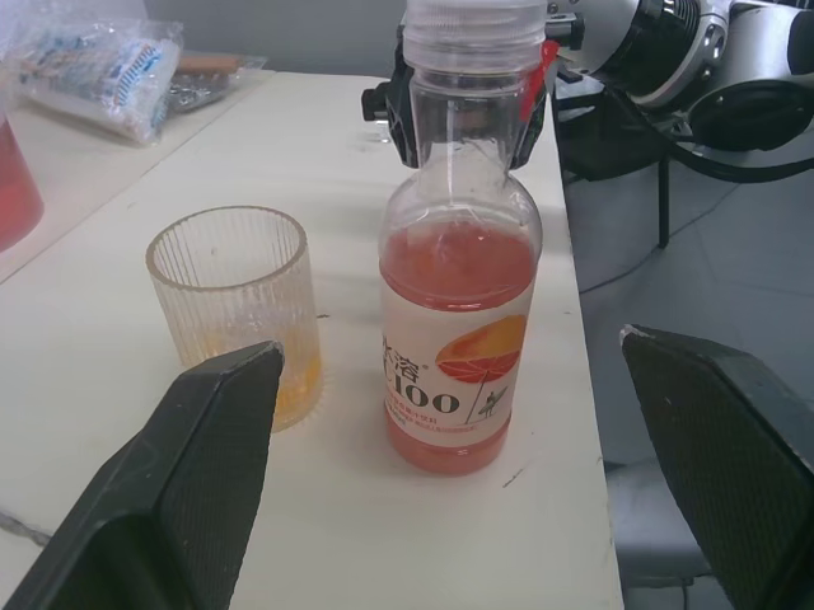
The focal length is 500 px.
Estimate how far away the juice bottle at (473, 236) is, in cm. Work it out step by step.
Real size ≈ 5.7 cm
Edge pixels: (382, 235), (541, 238)
Apparent size = sqrt((541 - 382)^2 + (238 - 235)^2) = 159 px
Distance = focal length * real size / apparent size = 500 * 5.7 / 159 = 17.9 cm
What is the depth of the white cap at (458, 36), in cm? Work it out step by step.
Real size ≈ 3.9 cm
Edge pixels: (405, 36), (543, 36)
Apparent size = 543 - 405 = 138 px
Distance = focal length * real size / apparent size = 500 * 3.9 / 138 = 14.1 cm
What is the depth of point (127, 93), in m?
0.50
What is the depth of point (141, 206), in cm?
43.3
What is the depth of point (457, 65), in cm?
14.0
